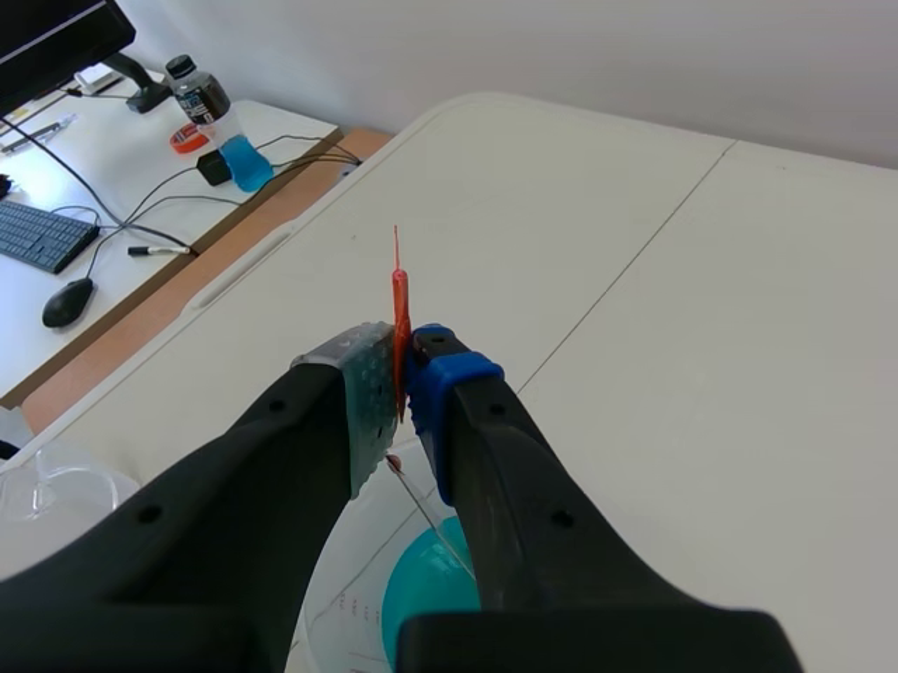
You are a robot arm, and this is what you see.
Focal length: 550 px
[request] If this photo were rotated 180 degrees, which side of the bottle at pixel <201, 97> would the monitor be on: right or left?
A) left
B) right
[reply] B) right
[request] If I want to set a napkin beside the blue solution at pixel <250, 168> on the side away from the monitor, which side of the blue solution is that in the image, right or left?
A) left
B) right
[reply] B) right
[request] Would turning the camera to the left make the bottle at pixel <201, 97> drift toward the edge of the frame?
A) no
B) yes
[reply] A) no
